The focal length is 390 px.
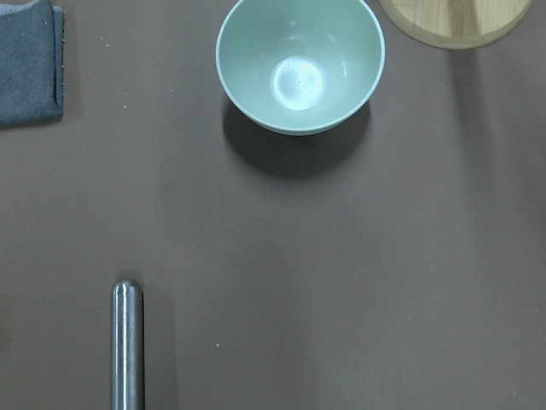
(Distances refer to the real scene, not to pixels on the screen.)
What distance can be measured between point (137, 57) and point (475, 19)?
317 millimetres

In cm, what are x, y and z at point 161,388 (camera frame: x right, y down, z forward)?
(-9.3, 15.3, 32.7)

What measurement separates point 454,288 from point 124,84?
0.349 metres

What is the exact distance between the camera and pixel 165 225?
1.151 ft

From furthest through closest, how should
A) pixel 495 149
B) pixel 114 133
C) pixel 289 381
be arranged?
pixel 114 133 > pixel 495 149 > pixel 289 381

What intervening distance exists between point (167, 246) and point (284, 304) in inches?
4.48

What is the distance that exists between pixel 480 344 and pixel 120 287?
297 millimetres

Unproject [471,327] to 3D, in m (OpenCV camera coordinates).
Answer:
(0.161, 0.101, 0.321)

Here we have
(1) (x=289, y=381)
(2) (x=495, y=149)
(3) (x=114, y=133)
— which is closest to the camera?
(1) (x=289, y=381)

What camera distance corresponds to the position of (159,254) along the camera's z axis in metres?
0.347

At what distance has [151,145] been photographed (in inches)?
14.35

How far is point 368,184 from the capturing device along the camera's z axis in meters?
0.347

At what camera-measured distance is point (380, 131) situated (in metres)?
0.355

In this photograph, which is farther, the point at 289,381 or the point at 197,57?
the point at 197,57

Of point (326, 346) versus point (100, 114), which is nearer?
point (326, 346)

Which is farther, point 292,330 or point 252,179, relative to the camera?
point 252,179

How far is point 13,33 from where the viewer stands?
14.96 inches

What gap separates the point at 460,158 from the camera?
0.346m

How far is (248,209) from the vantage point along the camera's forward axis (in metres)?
0.349

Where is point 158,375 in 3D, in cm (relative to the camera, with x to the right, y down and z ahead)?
(-9.7, 14.3, 32.9)

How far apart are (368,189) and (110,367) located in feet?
0.856

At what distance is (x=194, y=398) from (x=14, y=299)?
0.182 metres

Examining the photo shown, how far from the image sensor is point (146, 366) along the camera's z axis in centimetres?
33.1
